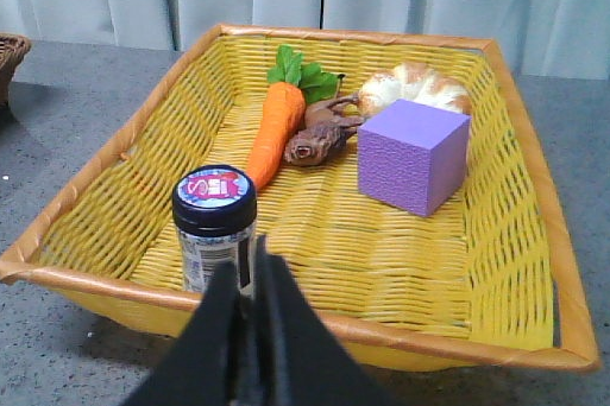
(1) After an up-down flip of the picture, where would the toy carrot sit relative to the purple block at pixel column 412, row 145: right or left?
Solution: Left
(2) If this photo were printed and then turned round through a half circle, which side would the purple block at pixel column 412, row 145 be on, right or left?
Solution: Left
(3) To keep the part of the yellow basket at pixel column 456, row 287 in the shot while discarding one half, right or left, which half goes?
Solution: Left
